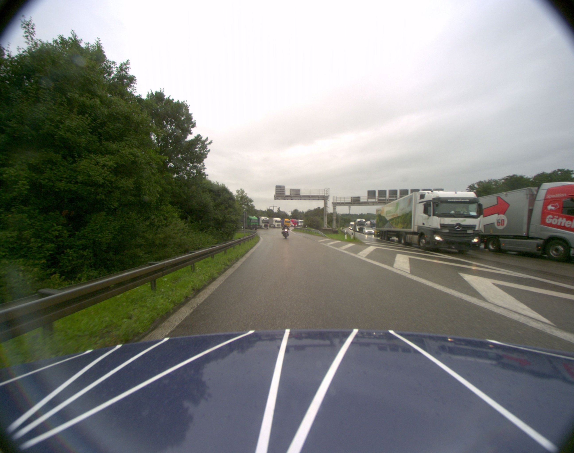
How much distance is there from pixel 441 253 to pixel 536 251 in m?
4.58

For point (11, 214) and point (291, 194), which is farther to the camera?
point (291, 194)

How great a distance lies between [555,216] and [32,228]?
2121cm

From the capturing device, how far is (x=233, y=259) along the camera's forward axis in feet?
30.5

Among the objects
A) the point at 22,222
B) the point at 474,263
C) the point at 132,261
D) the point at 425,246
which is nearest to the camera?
the point at 22,222

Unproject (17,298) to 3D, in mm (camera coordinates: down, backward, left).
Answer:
(1912, -5492, 7375)

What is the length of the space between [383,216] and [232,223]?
684 inches

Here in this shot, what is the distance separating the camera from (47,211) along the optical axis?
7572 millimetres

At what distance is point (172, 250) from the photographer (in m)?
11.1

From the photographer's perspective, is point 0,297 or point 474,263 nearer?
point 0,297

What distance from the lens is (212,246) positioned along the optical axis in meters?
18.4

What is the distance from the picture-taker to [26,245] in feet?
20.0

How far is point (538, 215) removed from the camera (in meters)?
10.6

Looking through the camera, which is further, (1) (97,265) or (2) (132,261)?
(2) (132,261)

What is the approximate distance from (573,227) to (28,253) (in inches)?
818

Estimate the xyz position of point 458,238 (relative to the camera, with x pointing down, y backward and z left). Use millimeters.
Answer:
(553, -11404, -9652)

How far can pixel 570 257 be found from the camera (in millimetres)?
9163

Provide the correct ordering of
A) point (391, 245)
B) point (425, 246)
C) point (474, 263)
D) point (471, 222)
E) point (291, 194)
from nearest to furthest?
point (474, 263)
point (471, 222)
point (425, 246)
point (391, 245)
point (291, 194)

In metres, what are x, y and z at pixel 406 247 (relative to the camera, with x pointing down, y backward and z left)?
(1.30, -14.26, -8.38)

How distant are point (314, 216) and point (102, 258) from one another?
153ft

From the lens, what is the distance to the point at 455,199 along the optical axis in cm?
1158

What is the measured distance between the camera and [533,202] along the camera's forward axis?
10.9m

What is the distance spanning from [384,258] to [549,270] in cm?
531
